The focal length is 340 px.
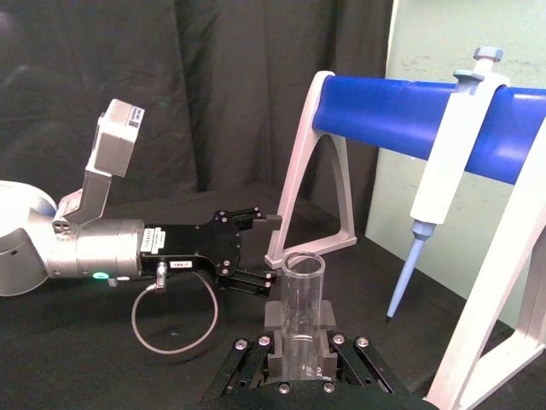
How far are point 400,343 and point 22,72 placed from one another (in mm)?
727

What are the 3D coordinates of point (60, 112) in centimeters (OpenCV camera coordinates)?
(-39.8, -17.5, 62.4)

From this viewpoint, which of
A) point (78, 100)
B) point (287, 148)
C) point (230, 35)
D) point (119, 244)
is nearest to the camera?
point (119, 244)

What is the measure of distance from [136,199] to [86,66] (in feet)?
0.92

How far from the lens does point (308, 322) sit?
14.0cm

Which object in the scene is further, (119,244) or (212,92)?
(212,92)

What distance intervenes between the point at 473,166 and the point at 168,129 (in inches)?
23.43

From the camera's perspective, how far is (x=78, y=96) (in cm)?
62.3

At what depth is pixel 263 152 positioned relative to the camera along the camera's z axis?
0.83 metres

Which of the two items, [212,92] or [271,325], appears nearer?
[271,325]

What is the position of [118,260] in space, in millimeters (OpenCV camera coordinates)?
(-143, 51, 311)

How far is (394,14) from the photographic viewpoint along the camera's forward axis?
31.22 inches

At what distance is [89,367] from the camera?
1.128ft

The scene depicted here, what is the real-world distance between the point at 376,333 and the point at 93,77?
64.0 cm

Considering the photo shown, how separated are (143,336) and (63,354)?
3.25 inches

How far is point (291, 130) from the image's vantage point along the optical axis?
2.731 ft

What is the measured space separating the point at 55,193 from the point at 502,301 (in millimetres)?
761

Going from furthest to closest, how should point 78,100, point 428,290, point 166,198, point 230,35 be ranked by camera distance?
1. point 166,198
2. point 230,35
3. point 78,100
4. point 428,290

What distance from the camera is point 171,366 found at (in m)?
0.35

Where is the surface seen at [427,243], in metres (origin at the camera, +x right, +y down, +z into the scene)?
(0.399, 0.098, 0.858)

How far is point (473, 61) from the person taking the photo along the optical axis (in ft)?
2.17

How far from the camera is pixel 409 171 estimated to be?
2.819ft

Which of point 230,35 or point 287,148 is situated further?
point 287,148
